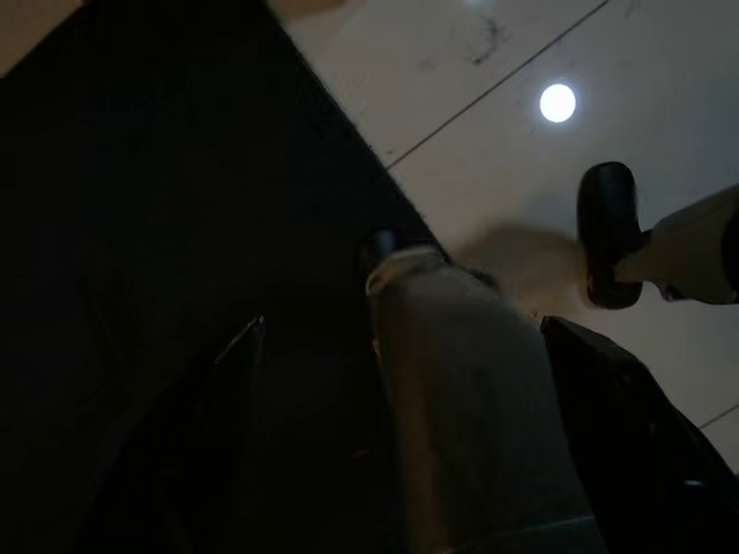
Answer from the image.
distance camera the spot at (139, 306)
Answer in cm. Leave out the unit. 62.5
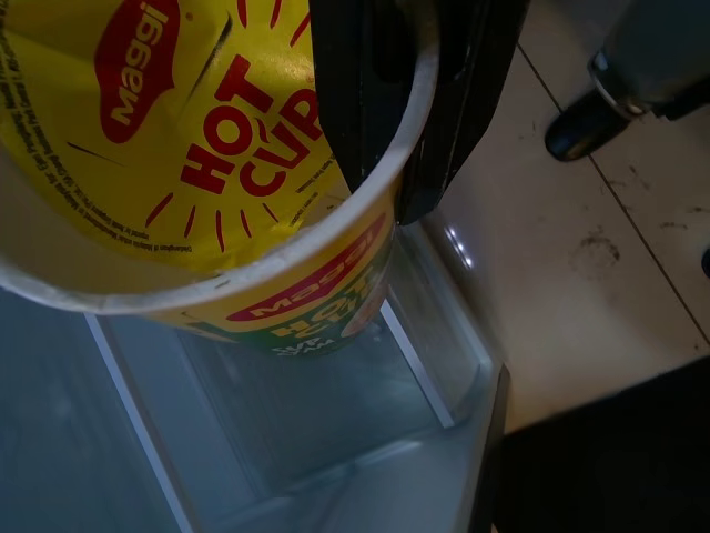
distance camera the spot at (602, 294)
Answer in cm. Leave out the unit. 63.1
